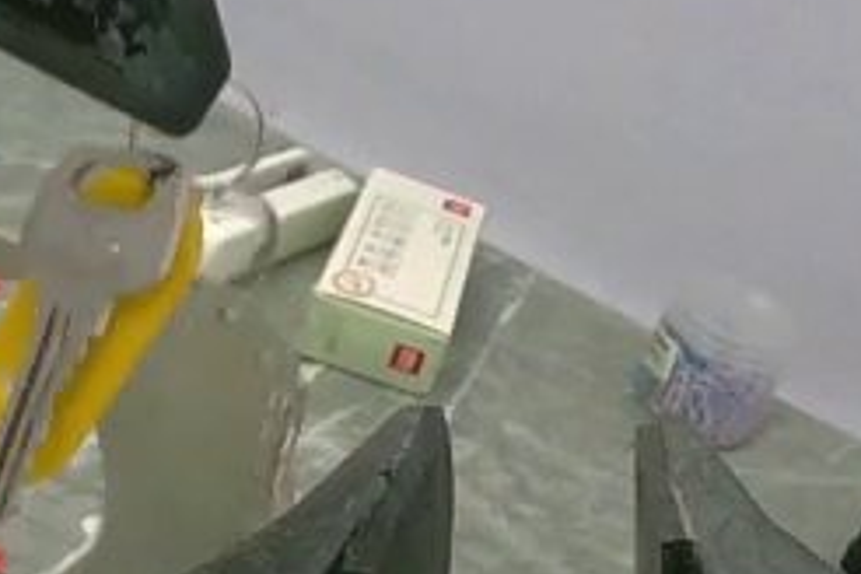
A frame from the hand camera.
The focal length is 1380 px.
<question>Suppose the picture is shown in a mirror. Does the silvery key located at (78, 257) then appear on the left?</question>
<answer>no</answer>
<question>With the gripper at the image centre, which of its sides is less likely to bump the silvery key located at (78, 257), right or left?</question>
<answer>right</answer>
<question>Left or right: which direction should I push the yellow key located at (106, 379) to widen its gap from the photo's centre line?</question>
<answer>left</answer>
